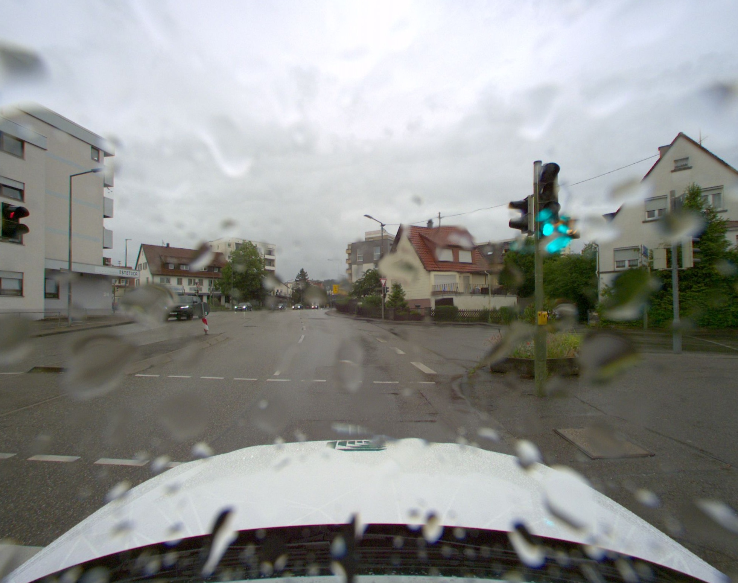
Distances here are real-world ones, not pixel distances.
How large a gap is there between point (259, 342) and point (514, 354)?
9064 mm

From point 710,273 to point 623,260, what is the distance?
5.03 meters

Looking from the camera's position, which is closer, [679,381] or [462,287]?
[679,381]

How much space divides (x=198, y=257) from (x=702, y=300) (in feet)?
262

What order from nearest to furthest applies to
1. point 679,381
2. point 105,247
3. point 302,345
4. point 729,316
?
point 679,381 < point 302,345 < point 729,316 < point 105,247

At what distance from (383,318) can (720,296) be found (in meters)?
20.4

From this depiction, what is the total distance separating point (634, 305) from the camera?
20689mm

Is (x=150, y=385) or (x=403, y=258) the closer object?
(x=150, y=385)

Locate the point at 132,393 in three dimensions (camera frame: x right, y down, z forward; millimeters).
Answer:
(-4029, 1702, 5955)

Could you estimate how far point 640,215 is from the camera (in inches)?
915

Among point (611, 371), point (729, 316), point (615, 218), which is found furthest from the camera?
point (615, 218)

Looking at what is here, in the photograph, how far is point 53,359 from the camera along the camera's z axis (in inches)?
358

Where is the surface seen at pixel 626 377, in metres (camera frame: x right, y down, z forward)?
(4.44, 1.48, 6.54)

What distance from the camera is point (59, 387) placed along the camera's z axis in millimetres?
6074

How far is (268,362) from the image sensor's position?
9041mm

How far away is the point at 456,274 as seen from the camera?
34.4m

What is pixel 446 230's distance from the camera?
38.8 meters

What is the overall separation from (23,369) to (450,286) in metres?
30.4

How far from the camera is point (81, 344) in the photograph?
41.4 feet

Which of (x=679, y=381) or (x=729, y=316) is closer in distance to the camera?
(x=679, y=381)

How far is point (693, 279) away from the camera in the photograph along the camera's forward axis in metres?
19.4

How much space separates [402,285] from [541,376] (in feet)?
98.6

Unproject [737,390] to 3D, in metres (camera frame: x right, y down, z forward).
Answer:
(5.32, 1.41, 5.53)
